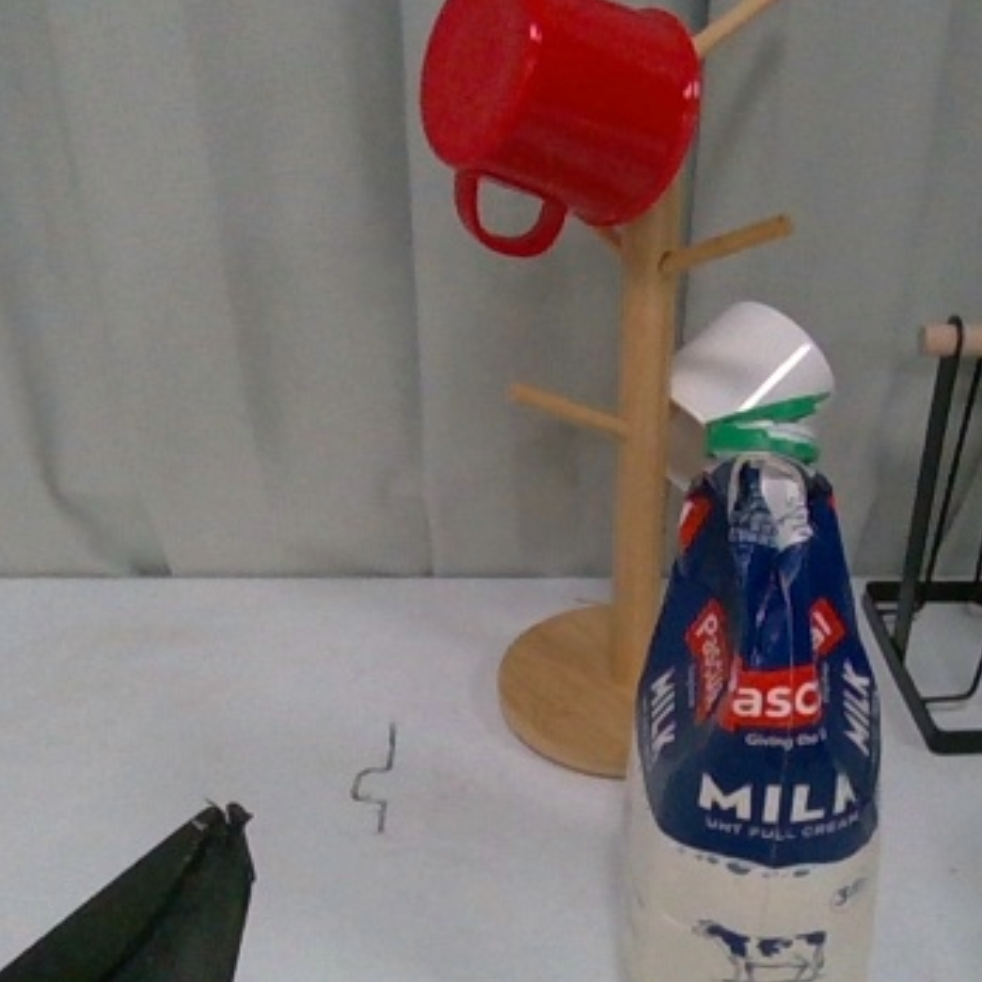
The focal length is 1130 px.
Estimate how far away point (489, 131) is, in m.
0.350
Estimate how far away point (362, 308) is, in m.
0.522
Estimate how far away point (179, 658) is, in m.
0.564
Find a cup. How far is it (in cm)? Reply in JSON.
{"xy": [560, 91], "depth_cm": 34.5}
